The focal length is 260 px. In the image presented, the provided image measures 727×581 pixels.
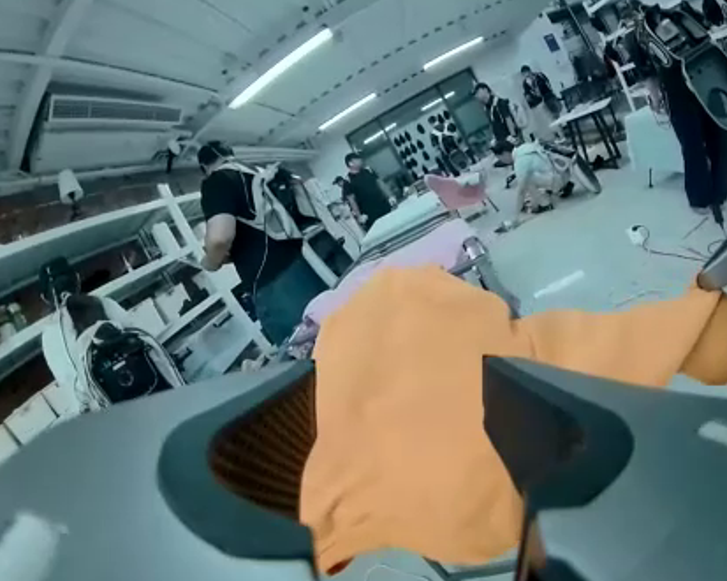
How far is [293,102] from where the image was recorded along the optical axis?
351.3cm

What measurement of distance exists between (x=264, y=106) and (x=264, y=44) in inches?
54.65

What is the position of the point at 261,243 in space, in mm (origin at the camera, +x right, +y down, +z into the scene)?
(-488, -208, 1235)

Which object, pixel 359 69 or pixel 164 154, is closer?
pixel 164 154

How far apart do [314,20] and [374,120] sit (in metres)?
2.59

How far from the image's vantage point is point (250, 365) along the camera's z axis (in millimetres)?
2068

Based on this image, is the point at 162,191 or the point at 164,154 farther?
the point at 164,154

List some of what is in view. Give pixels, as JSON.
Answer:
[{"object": "orange cloth", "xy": [405, 397]}]

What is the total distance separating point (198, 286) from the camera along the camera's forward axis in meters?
2.08

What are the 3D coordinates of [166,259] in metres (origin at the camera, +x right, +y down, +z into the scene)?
(-1.447, -0.163, 1.767)

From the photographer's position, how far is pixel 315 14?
172.0cm

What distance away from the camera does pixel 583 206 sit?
74.13 inches

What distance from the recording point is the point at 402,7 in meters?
2.01

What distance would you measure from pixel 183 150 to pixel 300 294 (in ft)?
8.34

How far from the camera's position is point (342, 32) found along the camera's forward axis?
2165 millimetres

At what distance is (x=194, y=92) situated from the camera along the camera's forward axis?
1.91 metres

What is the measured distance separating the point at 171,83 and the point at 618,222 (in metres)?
3.81

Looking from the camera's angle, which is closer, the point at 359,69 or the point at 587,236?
the point at 587,236
